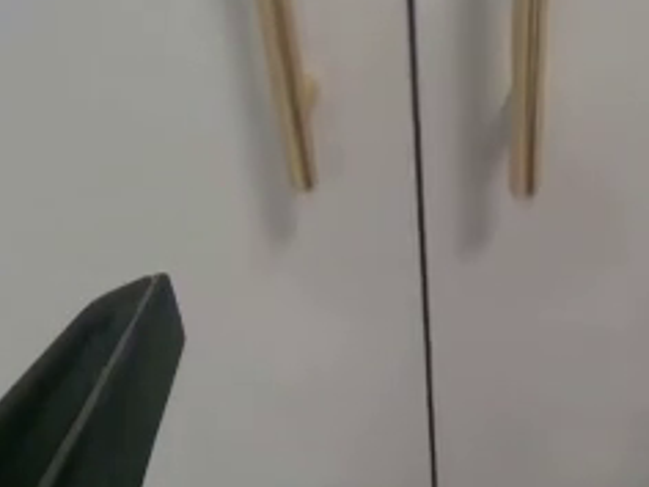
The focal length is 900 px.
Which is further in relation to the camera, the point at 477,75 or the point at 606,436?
the point at 606,436

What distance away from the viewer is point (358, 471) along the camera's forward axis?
1.516 ft

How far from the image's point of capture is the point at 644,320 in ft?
1.22

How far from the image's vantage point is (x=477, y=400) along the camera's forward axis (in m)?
0.42

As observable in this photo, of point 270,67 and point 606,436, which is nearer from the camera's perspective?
point 270,67

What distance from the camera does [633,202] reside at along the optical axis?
0.34 m

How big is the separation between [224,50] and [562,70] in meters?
0.12

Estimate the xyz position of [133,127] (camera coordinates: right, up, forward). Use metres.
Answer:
(-0.068, 0.041, 0.345)

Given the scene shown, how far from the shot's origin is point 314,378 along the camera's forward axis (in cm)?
42.0

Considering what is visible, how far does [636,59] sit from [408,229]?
109mm

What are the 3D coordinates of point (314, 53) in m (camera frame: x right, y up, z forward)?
(-0.002, 0.064, 0.316)

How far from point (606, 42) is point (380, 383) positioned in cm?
19.0

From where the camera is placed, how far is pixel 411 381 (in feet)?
1.35

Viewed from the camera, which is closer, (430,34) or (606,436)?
(430,34)

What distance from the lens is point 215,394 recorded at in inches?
17.13

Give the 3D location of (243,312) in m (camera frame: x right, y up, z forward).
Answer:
(-0.034, -0.030, 0.398)

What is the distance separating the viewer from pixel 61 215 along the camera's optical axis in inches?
14.76

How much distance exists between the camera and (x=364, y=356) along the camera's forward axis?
0.41 metres

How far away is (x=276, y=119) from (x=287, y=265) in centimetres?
7.0

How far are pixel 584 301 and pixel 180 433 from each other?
8.42 inches

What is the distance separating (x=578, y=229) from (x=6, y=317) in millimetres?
253
